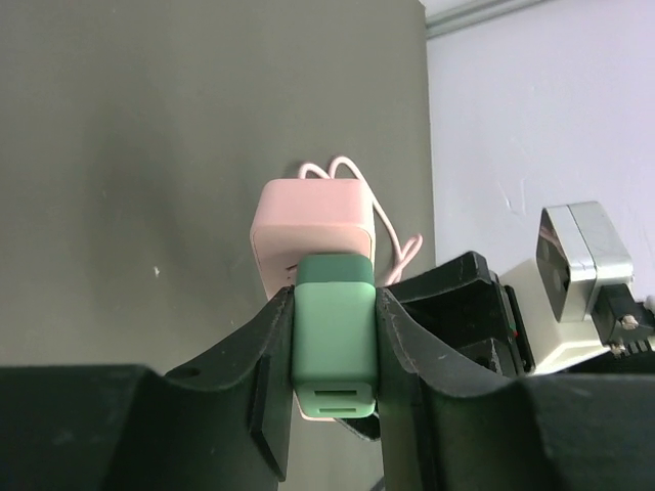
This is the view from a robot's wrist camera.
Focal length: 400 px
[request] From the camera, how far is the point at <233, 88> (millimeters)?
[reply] roughly 328 mm
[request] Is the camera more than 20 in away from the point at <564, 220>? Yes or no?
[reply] no
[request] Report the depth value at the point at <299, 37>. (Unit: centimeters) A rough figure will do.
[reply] roughly 40 cm
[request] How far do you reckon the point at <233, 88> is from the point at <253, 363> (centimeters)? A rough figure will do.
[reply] roughly 30 cm
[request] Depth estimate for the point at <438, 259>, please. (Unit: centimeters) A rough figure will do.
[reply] roughly 75 cm
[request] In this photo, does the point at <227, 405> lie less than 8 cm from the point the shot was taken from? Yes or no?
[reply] yes
